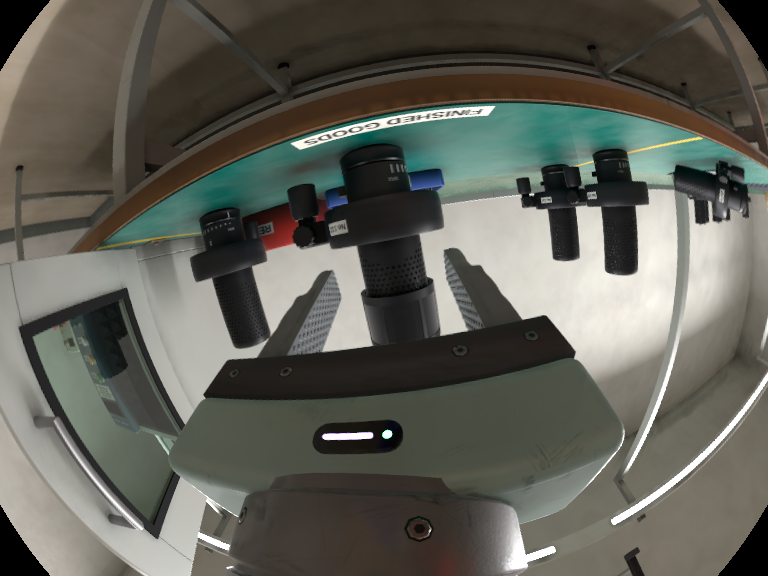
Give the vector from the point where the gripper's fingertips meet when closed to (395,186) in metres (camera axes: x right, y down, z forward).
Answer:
(0.004, -0.067, 0.004)

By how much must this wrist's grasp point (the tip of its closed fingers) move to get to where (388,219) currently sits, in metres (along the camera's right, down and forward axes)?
(-0.002, -0.036, -0.015)

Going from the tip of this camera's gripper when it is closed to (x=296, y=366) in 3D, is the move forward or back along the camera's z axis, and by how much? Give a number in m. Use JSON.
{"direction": "back", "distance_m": 0.111}

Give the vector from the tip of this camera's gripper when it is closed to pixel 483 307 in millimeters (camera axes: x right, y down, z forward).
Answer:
(36, 17, -83)

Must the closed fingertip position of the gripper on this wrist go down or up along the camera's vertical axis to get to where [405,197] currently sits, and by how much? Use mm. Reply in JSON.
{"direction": "up", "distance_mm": 51}

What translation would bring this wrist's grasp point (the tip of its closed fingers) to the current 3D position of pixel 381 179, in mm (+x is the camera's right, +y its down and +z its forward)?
(-6, -71, 0)

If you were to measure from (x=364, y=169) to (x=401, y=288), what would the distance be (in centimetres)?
9.5

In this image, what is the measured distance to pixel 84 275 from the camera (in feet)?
0.453

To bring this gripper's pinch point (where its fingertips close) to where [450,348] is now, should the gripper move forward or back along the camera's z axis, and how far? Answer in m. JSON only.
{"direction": "back", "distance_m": 0.117}

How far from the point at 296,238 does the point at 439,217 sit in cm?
11.2

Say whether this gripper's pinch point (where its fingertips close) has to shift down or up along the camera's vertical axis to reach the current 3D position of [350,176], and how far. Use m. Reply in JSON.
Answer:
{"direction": "up", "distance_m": 0.077}

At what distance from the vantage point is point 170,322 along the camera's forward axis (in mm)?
303

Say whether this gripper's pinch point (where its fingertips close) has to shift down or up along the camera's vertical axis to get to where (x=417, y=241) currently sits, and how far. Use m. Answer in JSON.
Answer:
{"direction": "up", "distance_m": 0.028}

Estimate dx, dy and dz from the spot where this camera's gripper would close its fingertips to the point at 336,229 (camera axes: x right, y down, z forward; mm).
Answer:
(-39, -33, 0)

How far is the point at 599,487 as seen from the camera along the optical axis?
3.535 ft

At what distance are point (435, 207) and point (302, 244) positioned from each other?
0.347 ft

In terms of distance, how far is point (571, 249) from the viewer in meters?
0.373

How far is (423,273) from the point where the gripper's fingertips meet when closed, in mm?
40

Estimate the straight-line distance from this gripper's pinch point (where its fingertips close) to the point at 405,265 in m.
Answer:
0.022

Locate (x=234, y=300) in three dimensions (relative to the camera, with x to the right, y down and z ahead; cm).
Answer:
(-17.2, 1.4, 27.2)
